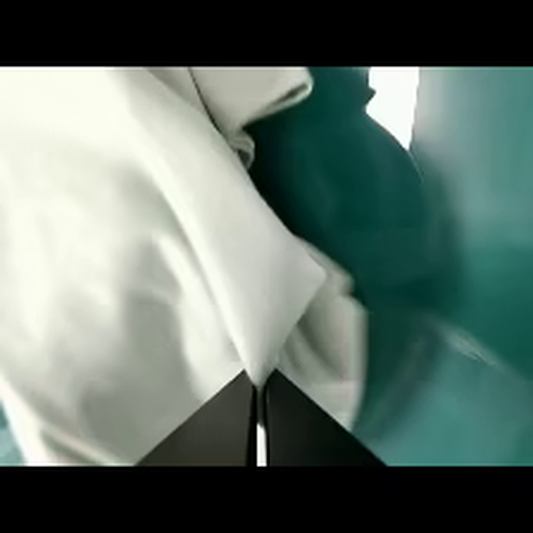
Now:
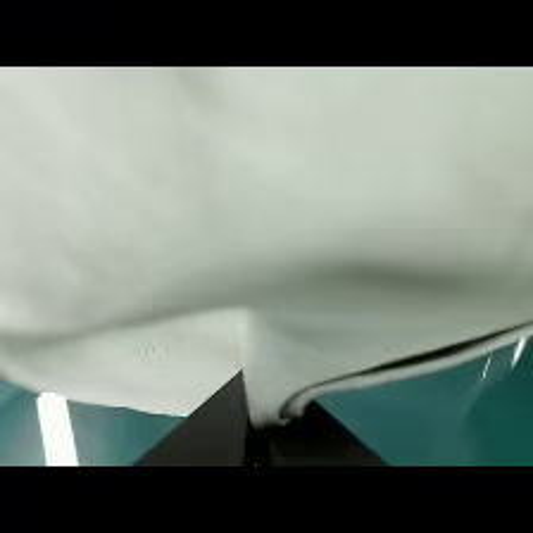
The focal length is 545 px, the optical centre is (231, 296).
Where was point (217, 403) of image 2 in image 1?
on the gripper
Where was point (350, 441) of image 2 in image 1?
on the gripper
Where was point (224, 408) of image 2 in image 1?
on the gripper
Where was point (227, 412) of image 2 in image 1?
on the gripper
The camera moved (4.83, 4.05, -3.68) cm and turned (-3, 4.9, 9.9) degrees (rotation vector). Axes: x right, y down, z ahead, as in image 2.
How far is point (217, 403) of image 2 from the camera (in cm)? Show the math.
In image 1: it moves with the camera, so can't triangulate
Depth by eye: about 13.6 cm
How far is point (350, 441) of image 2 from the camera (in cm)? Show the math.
In image 1: it moves with the camera, so can't triangulate
Depth by eye: about 11.3 cm
